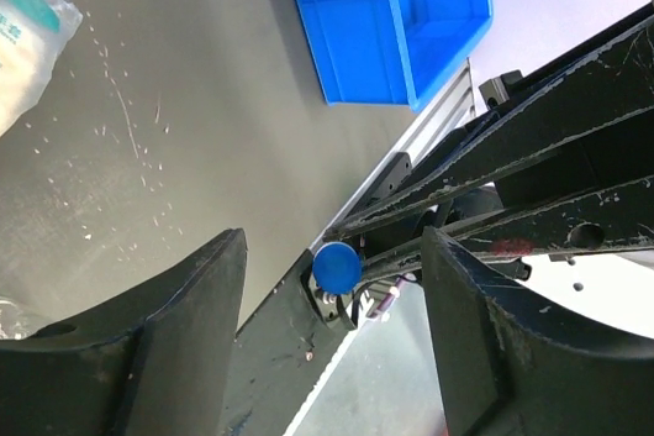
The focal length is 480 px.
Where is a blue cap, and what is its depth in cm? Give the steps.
Location: (337, 263)
Endpoints: (336, 242), (336, 294)
Apparent span = 294 - 242 = 52 px
Actual span ≈ 1.4 cm
Distance = focal length * actual span / apparent span = 480 * 1.4 / 52 = 12.9 cm
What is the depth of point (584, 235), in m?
0.140
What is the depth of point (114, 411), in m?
0.062
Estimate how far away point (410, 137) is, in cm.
54.8
